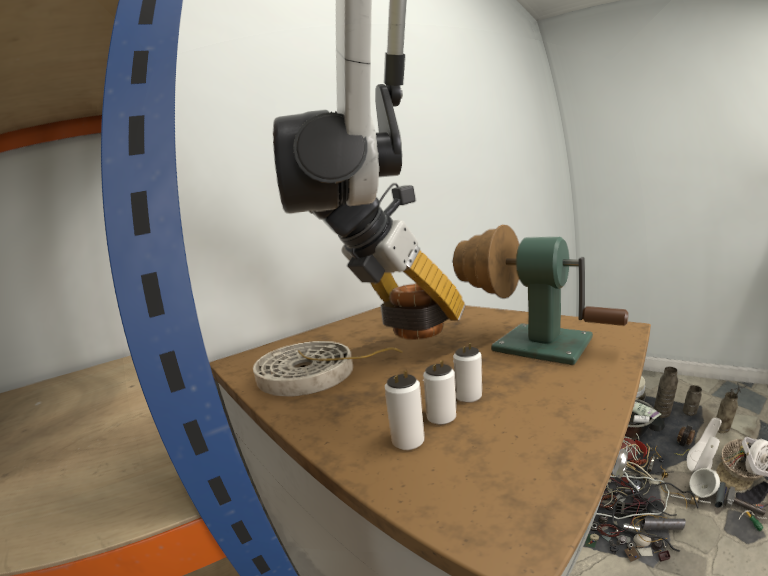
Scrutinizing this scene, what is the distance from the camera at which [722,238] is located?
50.04 inches

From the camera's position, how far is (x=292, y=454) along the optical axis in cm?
30.5

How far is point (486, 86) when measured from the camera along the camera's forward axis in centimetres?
117.8

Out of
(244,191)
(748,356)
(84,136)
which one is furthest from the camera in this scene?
(748,356)

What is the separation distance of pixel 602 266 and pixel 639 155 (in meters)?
0.79

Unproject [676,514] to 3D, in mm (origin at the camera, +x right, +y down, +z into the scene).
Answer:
(1092, 846, 705)

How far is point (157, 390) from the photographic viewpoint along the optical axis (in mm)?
131

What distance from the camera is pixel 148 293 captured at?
12.8 centimetres

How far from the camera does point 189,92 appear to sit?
481mm

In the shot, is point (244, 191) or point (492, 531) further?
point (244, 191)

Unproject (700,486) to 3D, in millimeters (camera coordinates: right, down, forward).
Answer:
(1299, 814, 761)

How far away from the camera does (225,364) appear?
0.54 meters

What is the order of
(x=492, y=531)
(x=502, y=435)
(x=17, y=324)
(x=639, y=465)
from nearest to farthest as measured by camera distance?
(x=492, y=531), (x=502, y=435), (x=17, y=324), (x=639, y=465)

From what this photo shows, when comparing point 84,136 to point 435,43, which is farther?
point 435,43

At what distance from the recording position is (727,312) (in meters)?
1.30

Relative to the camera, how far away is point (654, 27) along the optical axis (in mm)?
1172

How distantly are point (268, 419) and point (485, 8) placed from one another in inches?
73.66

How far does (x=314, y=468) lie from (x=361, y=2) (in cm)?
36.2

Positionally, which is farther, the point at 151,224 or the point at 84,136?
the point at 84,136

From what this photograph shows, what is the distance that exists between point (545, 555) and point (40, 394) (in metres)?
0.60

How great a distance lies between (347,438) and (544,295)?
0.31m

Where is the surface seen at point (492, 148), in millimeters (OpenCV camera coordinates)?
(428, -550, 1202)

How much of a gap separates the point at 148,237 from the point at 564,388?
0.40 m
